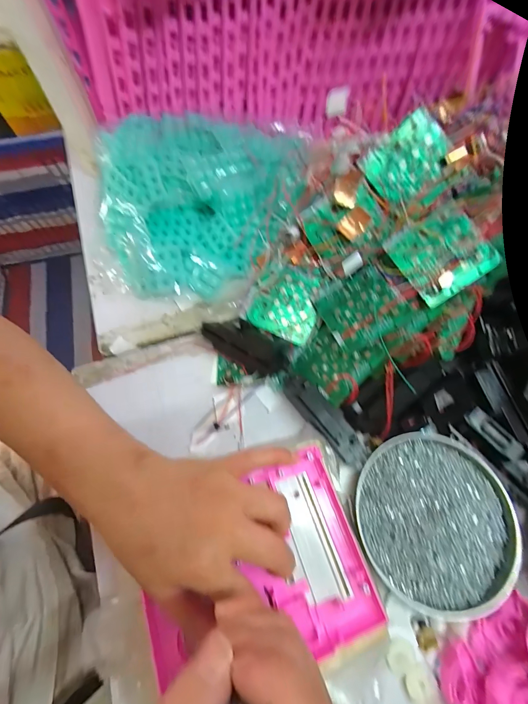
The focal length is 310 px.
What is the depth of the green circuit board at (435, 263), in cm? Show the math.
Endpoints: (403, 277), (475, 225)
Real size ~ 8.0 cm
Size in pixels = sqrt((475 - 403)**2 + (277 - 225)**2) = 89 px
Depth = focal length * real size / size in pixels = 310 * 8.0 / 89 = 27.9 cm
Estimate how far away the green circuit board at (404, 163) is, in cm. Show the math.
Endpoints: (376, 192), (444, 132)
Real size ~ 8.5 cm
Size in pixels = sqrt((444 - 376)**2 + (192 - 132)**2) = 91 px
Depth = focal length * real size / size in pixels = 310 * 8.5 / 91 = 29.0 cm
